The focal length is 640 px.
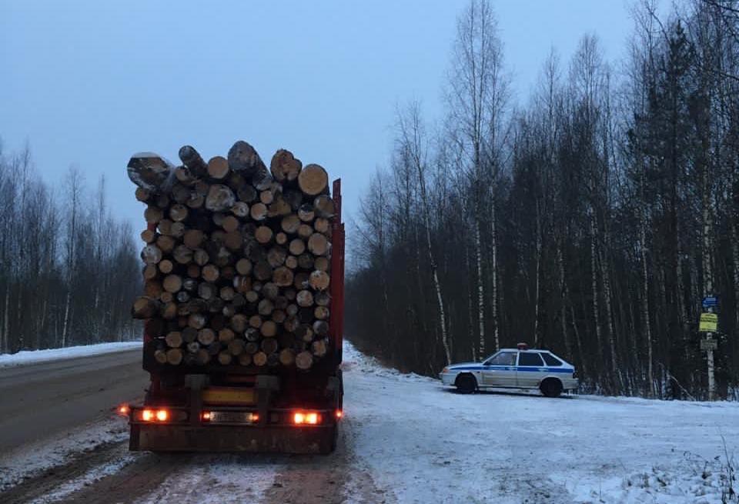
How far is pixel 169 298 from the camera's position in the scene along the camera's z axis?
7809 millimetres

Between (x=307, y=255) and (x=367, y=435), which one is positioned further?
(x=367, y=435)

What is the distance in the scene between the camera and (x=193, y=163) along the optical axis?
776cm

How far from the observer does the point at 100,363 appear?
2475cm

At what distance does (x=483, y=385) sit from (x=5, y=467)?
48.4ft

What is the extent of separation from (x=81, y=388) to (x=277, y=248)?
10.3m

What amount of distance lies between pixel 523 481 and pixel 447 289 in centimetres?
2847

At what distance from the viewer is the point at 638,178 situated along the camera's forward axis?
24.8 metres

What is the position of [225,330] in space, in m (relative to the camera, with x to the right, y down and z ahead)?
(-1.77, 0.96, 7.82)

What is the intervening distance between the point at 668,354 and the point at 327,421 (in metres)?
18.8

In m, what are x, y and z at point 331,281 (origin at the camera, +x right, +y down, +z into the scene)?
(-0.50, 0.38, 8.41)

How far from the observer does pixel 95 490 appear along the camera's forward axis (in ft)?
21.3

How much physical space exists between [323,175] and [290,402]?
2877 millimetres

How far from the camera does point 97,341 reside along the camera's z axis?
62.7 meters

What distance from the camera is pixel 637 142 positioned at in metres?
24.4

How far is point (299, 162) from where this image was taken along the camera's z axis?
8.07 m

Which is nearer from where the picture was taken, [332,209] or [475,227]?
[332,209]

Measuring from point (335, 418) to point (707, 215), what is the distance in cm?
1640

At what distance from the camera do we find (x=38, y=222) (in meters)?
52.1

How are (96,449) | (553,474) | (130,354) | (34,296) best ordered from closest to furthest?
(553,474) < (96,449) < (130,354) < (34,296)

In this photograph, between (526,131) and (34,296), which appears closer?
(526,131)

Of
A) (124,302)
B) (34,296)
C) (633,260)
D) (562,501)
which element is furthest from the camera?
(124,302)

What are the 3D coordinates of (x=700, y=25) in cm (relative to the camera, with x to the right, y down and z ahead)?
(868, -594, 1677)
